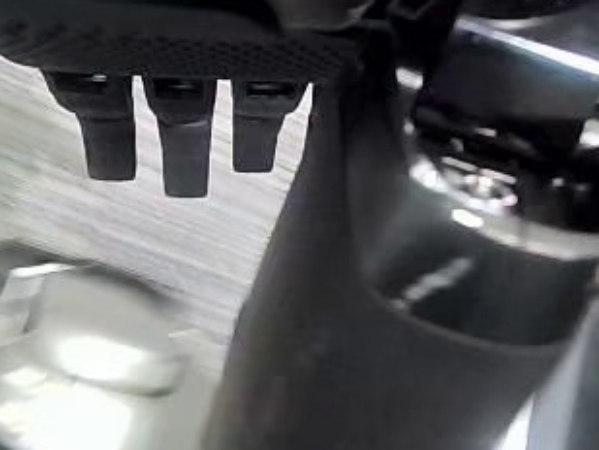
pixel 276,63 range from camera: 77 mm
nearest pick (pixel 301,359, pixel 596,270): Pixel 596,270
distance camera to pixel 537,328: 69 mm
distance between pixel 596,270 and pixel 301,359: 43 mm
measured distance pixel 6,255 to pixel 282,20: 611 mm
shallower of pixel 282,20 and pixel 6,255: Pixel 282,20
depth at pixel 326,342: 85 mm
d(pixel 326,342, pixel 276,63): 39 mm
